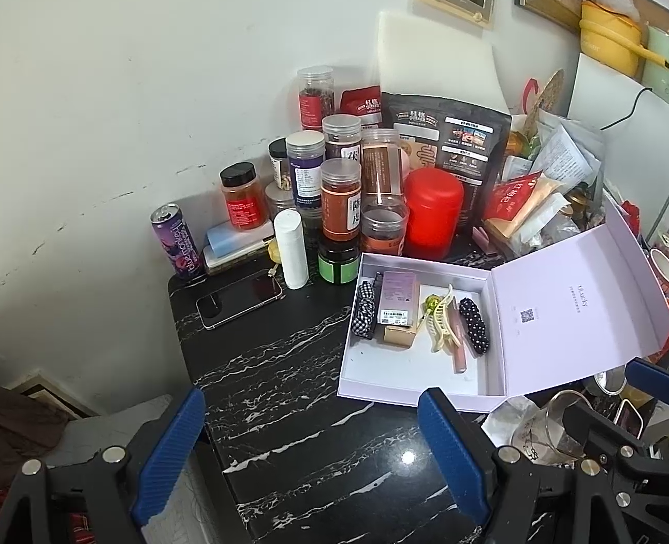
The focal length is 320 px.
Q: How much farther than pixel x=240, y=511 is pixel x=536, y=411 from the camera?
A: 3 inches.
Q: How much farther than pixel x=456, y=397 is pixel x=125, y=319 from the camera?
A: 9 inches.
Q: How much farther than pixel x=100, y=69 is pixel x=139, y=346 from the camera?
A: 14 inches.
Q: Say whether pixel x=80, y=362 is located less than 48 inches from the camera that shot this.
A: Yes.
